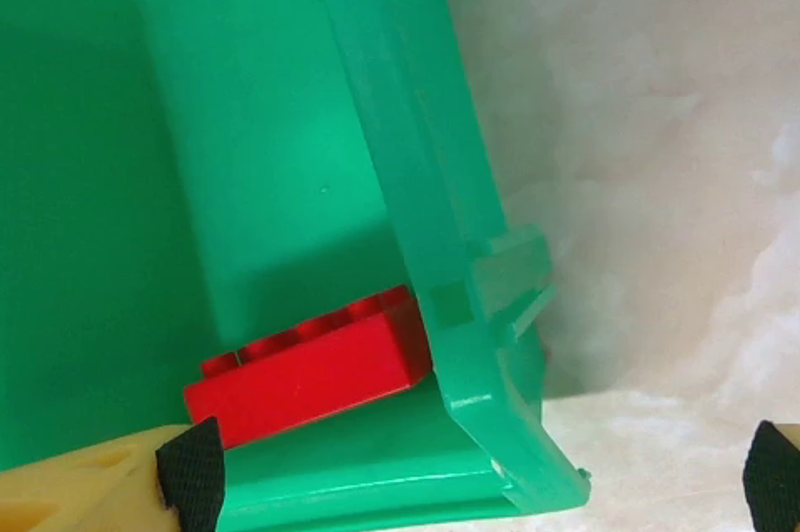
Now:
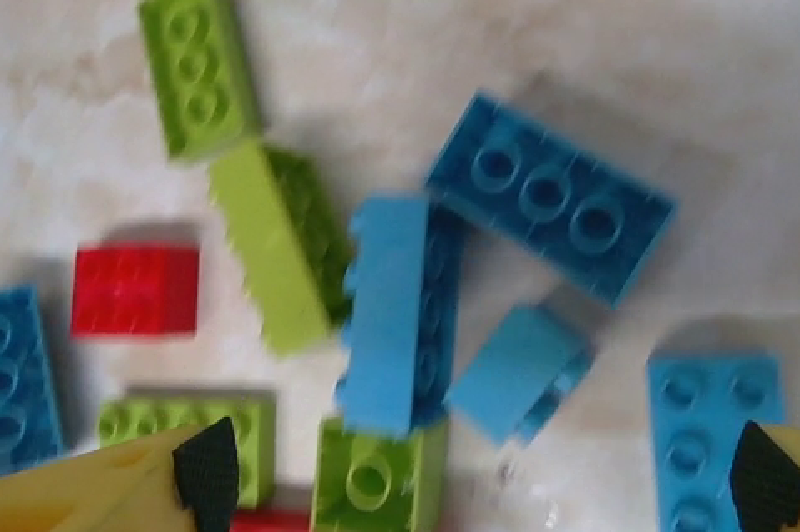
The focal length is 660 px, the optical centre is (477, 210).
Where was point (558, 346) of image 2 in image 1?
out of view
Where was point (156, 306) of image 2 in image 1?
out of view
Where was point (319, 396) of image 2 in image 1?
out of view
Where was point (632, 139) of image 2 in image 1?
out of view
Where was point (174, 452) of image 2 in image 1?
on the gripper
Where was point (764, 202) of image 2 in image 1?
out of view
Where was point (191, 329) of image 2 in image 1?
out of view
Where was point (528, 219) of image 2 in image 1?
out of view
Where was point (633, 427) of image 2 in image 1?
out of view
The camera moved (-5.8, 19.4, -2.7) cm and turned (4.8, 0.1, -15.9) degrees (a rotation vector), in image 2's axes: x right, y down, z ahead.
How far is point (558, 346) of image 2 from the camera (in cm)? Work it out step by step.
Same point in image 1: out of view, so can't triangulate
Estimated depth ≈ 16.2 cm
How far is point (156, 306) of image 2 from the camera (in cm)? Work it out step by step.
Same point in image 1: out of view, so can't triangulate
Estimated depth ≈ 21.5 cm
